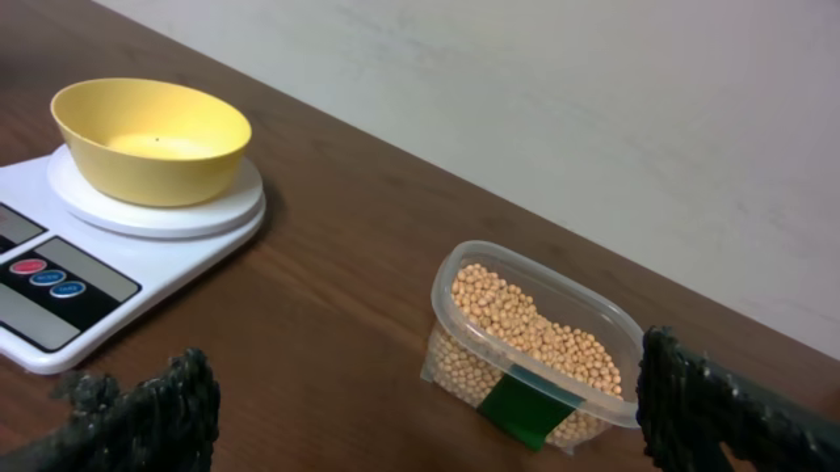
In m, how far is the green label from the fingertips along x, y and z, given camera axes x forward, y right, z down? Positive values mean it lies in that axis's positive direction from the fingertips. -> (0.172, 0.064, 0.074)
